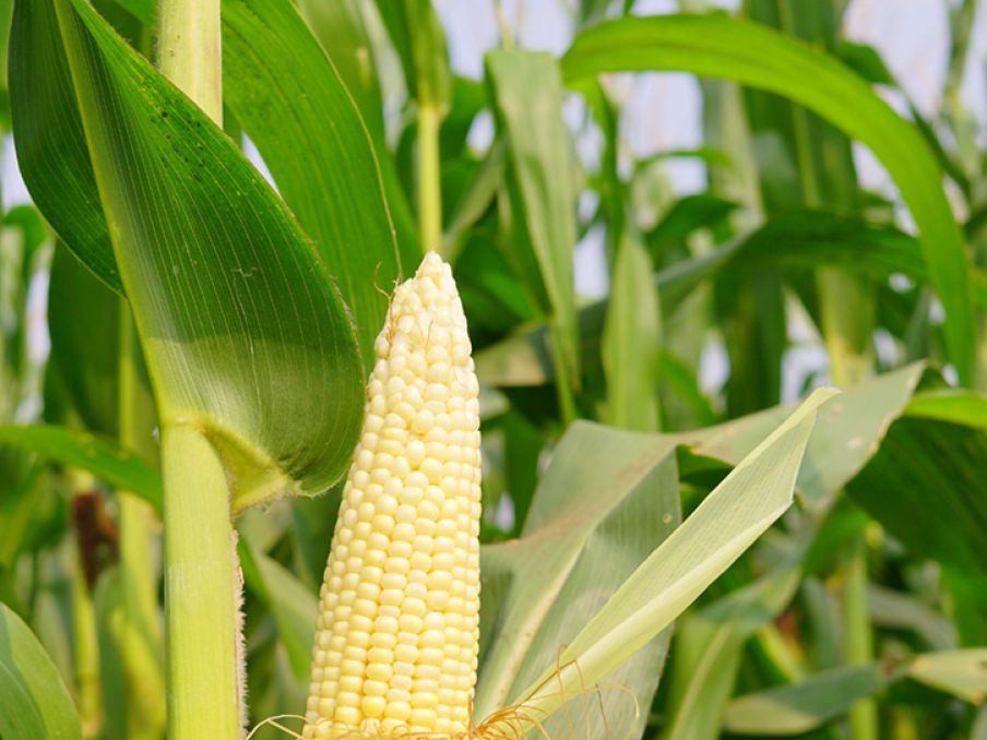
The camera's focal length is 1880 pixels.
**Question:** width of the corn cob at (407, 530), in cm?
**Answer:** approximately 4.5 centimetres

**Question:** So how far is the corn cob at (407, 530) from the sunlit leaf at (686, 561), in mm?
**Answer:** approximately 87 millimetres

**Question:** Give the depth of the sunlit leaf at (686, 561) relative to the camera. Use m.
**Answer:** approximately 0.577 metres

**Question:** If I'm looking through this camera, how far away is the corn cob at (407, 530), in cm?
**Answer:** approximately 58.9 centimetres

